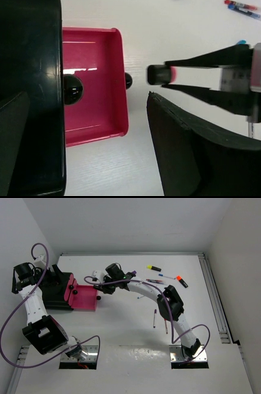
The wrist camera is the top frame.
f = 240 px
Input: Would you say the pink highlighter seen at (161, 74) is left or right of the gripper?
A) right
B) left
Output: A) right
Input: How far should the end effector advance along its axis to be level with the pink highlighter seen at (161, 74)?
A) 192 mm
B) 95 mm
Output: B) 95 mm
